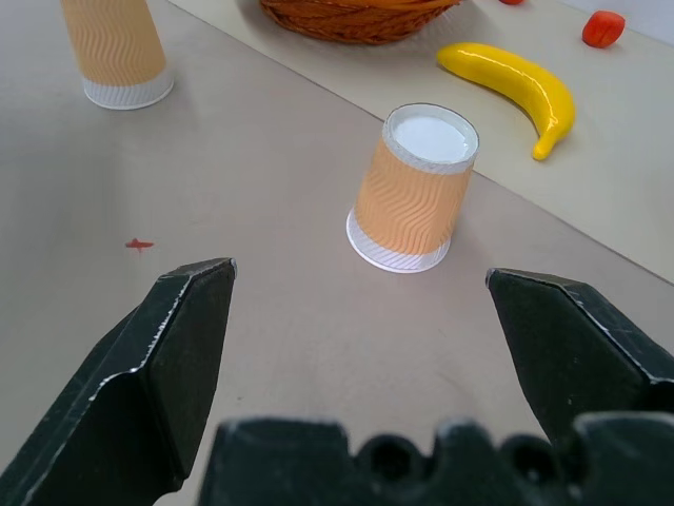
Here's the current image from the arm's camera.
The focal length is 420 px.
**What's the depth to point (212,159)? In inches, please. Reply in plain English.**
Seen from the camera, point (212,159) lies at a depth of 12.2 in.

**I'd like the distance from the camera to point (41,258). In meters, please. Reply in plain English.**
Relative to the camera, point (41,258) sits at a depth of 0.238 m.

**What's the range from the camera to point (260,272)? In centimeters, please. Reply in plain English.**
Along the camera's viewing axis, point (260,272) is 25.5 cm out.

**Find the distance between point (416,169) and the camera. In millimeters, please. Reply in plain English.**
Looking through the camera, point (416,169) is about 218 mm away.

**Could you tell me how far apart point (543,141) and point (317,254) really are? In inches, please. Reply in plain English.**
Point (543,141) and point (317,254) are 9.0 in apart.

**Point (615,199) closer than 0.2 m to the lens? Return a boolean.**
false

